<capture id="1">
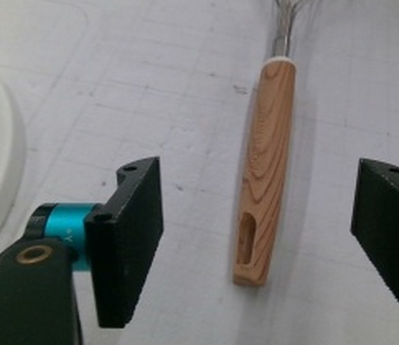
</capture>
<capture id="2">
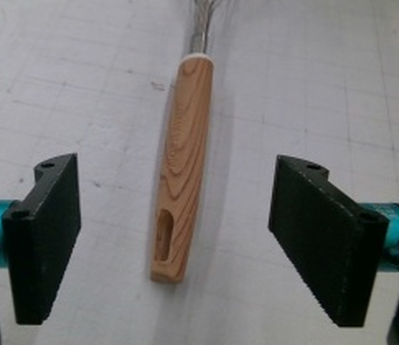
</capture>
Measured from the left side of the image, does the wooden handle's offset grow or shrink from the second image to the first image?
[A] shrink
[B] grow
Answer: B
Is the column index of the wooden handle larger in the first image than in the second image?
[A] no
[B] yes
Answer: B
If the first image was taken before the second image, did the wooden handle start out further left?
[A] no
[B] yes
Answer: A
